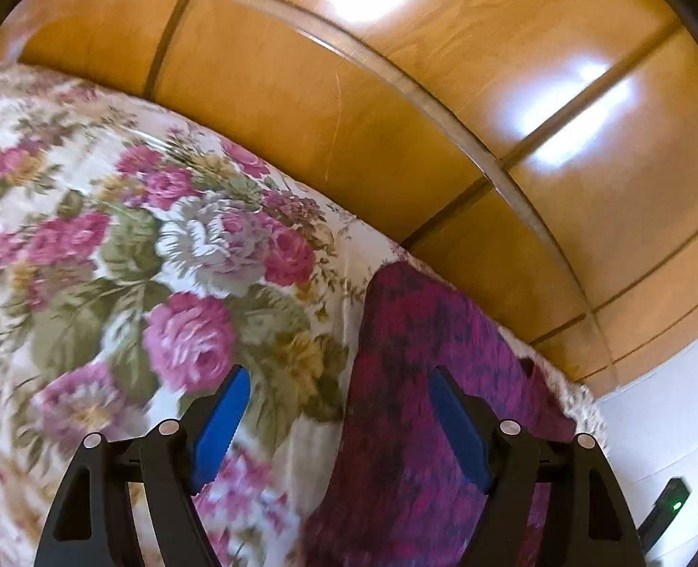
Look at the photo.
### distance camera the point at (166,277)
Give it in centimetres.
About 13.7 centimetres.

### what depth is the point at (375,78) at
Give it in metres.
Around 0.223 metres.

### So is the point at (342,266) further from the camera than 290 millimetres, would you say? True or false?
False

